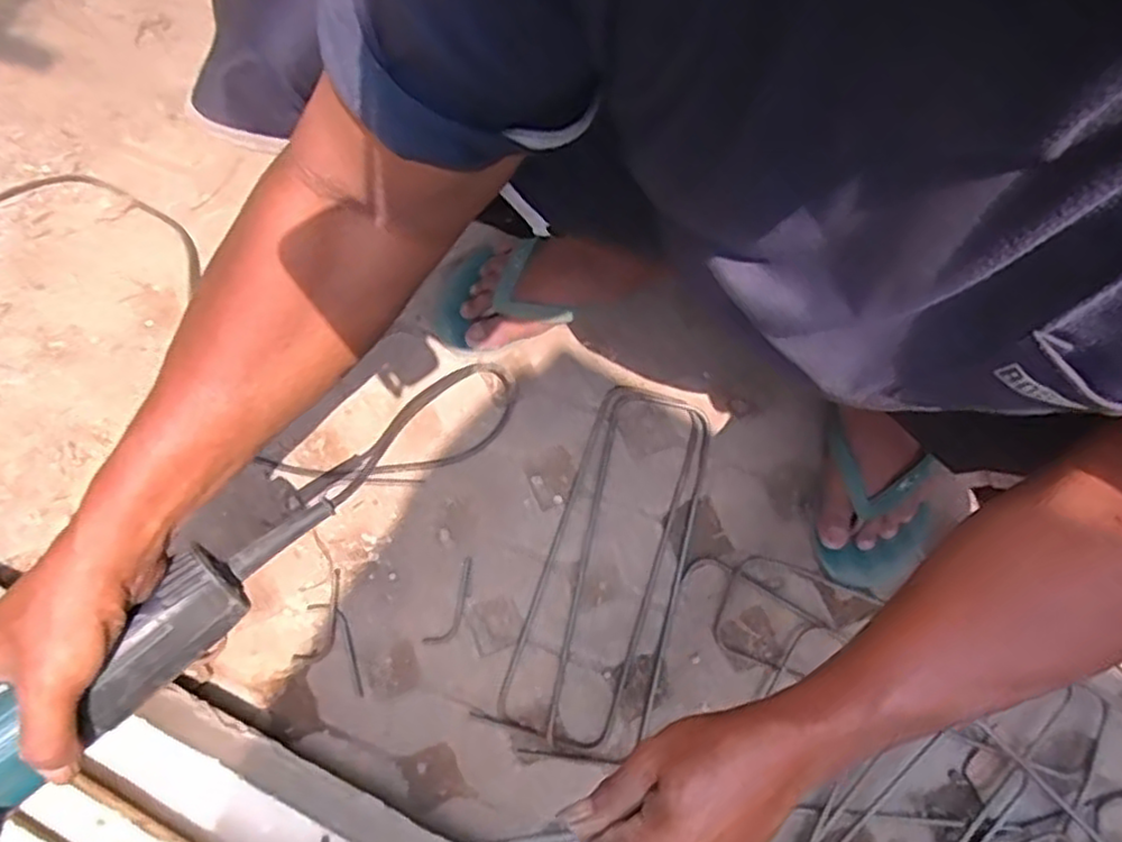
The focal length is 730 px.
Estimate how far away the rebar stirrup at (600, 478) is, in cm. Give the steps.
Opposite edges: (691, 406), (543, 757)
Actual span ≈ 36.9 cm
Apparent span = √((691 − 543)² + (757 − 406)²) = 381 px
Depth = focal length × actual span ÷ apparent span = 730 × 36.9 ÷ 381 = 70.7 cm
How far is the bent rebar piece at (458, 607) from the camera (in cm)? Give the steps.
Opposite edges: (471, 556), (424, 644)
Actual span ≈ 9.7 cm
Apparent span = √((471 − 424)² + (644 − 556)²) = 100 px
Depth = focal length × actual span ÷ apparent span = 730 × 9.7 ÷ 100 = 70.8 cm
